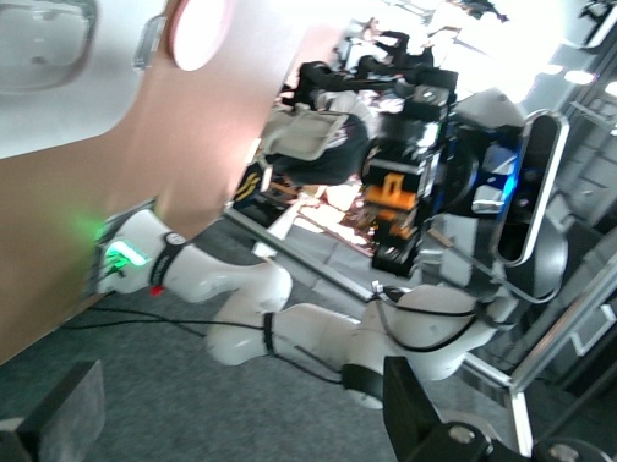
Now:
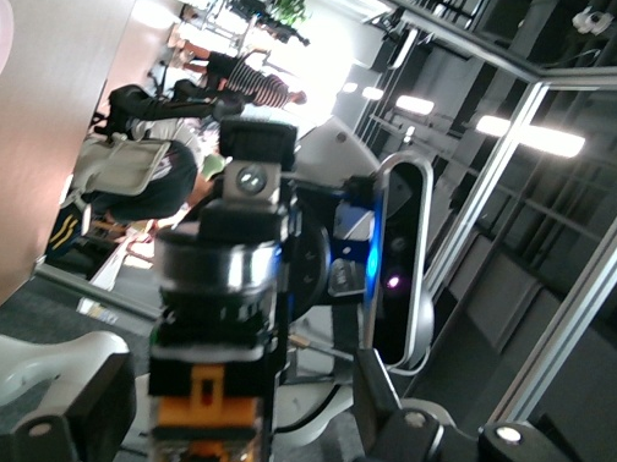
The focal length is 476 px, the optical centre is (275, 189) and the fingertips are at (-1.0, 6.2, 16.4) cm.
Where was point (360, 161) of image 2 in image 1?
[513, 116]
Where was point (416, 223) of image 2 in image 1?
[546, 161]
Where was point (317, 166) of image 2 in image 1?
[479, 117]
